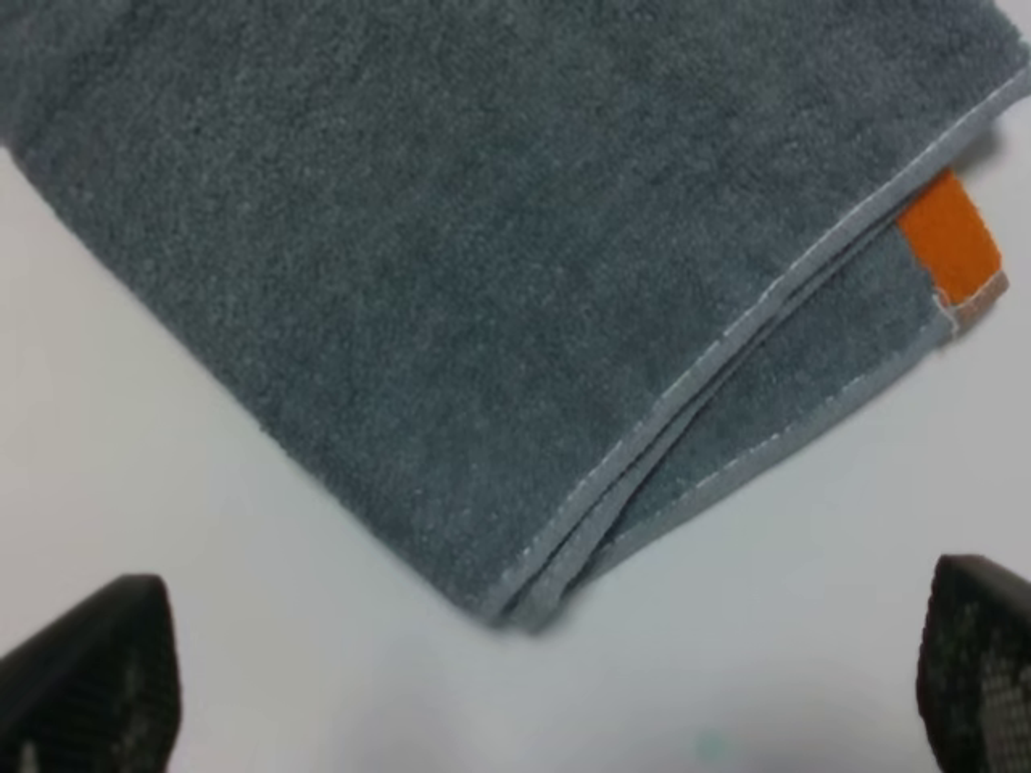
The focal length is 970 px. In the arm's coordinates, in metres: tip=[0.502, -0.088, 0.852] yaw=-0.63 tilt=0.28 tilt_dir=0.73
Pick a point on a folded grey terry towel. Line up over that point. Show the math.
Folded grey terry towel: at (485, 274)
Spot straight below the gripper: (501, 461)
Offset right in the picture ~ -0.004 m
Offset up in the picture ~ 0.045 m
Picture right, in the arm's axes = (cos(yaw), sin(yaw)) = (cos(-0.63), sin(-0.63)) = (0.808, -0.589)
Picture up, in the arm's axes = (-sin(yaw), cos(yaw)) = (0.589, 0.808)
Move = offset right * picture right + offset up * picture up = -0.004 * (0.808, -0.589) + 0.045 * (0.589, 0.808) = (0.023, 0.039) m
New position = tip + move = (0.502, -0.088) + (0.023, 0.039) = (0.525, -0.049) m
Distance to move = sqrt(0.023**2 + 0.039**2) = 0.045 m
Lined up before moving (within 0.02 m)? 0.045 >= 0.02, so no
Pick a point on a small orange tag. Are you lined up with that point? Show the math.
Small orange tag: at (951, 242)
Spot straight below the gripper: (501, 461)
Offset right in the picture ~ 0.107 m
Offset up in the picture ~ 0.052 m
Picture right, in the arm's axes = (cos(yaw), sin(yaw)) = (cos(-0.63), sin(-0.63)) = (0.808, -0.589)
Picture up, in the arm's axes = (-sin(yaw), cos(yaw)) = (0.589, 0.808)
Move = offset right * picture right + offset up * picture up = 0.107 * (0.808, -0.589) + 0.052 * (0.589, 0.808) = (0.117, -0.021) m
New position = tip + move = (0.502, -0.088) + (0.117, -0.021) = (0.619, -0.109) m
Distance to move = sqrt(0.117**2 + (-0.021)**2) = 0.119 m
Lined up (within 0.02 m)? 0.119 >= 0.02, so no
